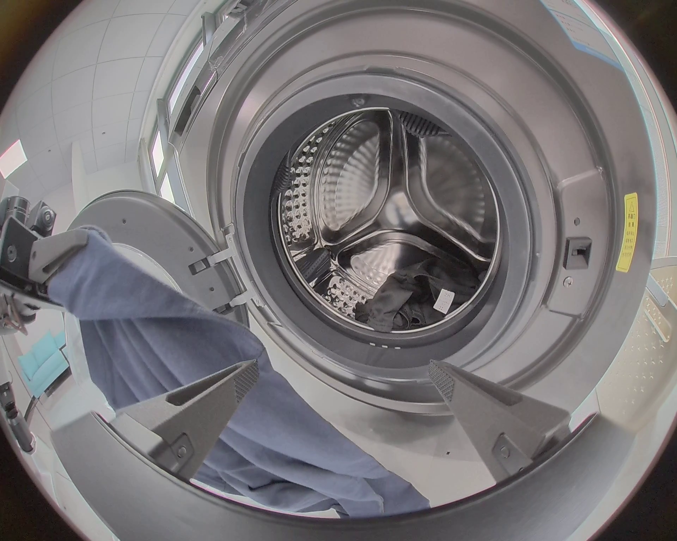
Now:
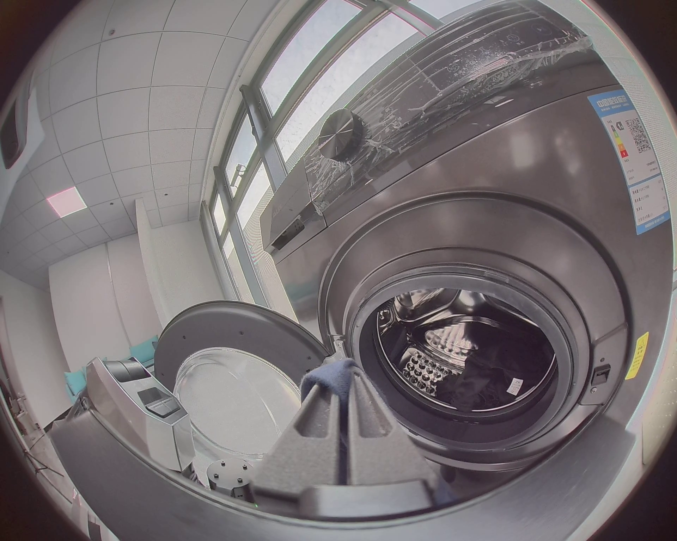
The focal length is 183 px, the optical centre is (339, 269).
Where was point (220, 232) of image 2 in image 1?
[157, 174]
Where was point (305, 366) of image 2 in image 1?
[186, 259]
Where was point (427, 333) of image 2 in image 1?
[353, 259]
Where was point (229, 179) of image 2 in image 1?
[170, 111]
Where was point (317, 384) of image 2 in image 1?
on the gripper
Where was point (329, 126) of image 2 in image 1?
out of view
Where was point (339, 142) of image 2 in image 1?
out of view
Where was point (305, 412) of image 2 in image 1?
on the gripper
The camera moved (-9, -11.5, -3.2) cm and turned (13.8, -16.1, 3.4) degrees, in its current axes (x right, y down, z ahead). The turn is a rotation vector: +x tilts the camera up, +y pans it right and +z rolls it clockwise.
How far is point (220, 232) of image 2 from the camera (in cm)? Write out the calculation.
Same point in image 1: (157, 174)
Lens distortion: too large to triangulate
Estimated depth ≈ 317.2 cm
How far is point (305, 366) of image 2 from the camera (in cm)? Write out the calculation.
Same point in image 1: (186, 259)
Lens distortion: too large to triangulate
Estimated depth ≈ 29.9 cm
